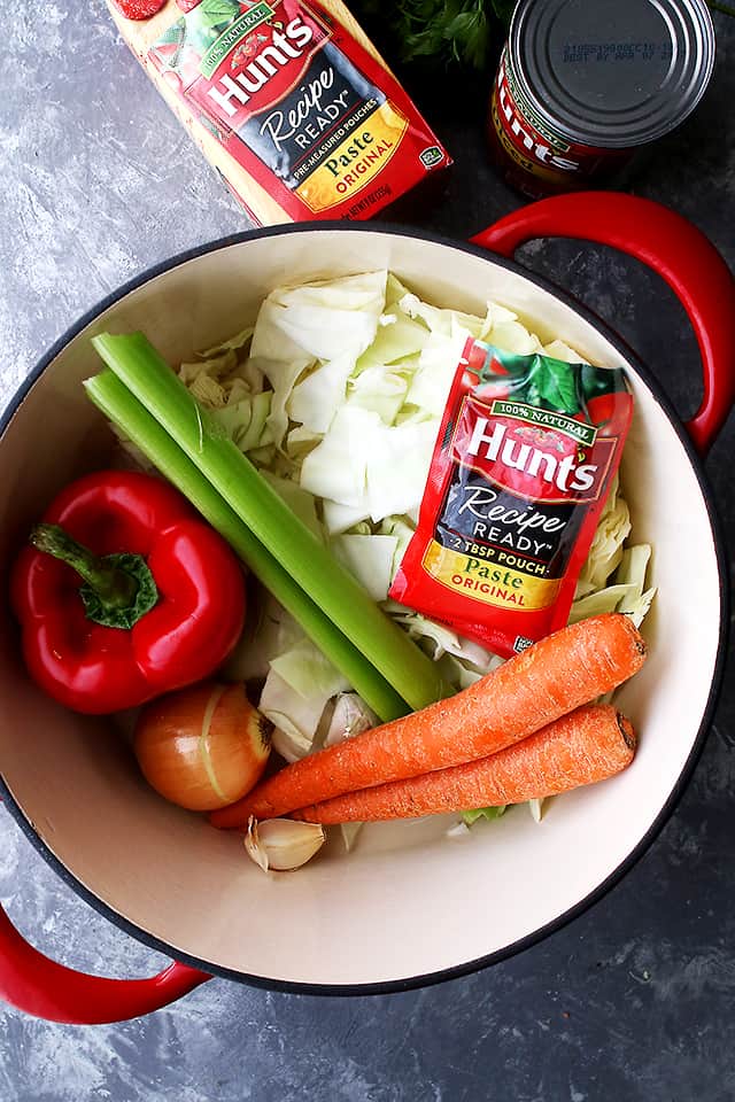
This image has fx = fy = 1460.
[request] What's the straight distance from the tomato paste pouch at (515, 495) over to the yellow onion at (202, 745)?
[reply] approx. 14.8 cm
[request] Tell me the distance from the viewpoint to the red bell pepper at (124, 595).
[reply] approx. 52.8 cm
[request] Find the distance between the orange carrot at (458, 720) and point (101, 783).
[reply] approx. 13.7 cm
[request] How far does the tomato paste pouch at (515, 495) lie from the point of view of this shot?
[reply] approx. 52.7 cm
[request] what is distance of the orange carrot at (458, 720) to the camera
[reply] approx. 53.7 cm
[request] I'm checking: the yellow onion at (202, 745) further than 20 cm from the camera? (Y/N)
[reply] Y
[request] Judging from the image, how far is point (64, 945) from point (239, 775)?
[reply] approx. 11.8 cm
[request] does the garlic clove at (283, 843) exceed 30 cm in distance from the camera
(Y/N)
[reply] Y
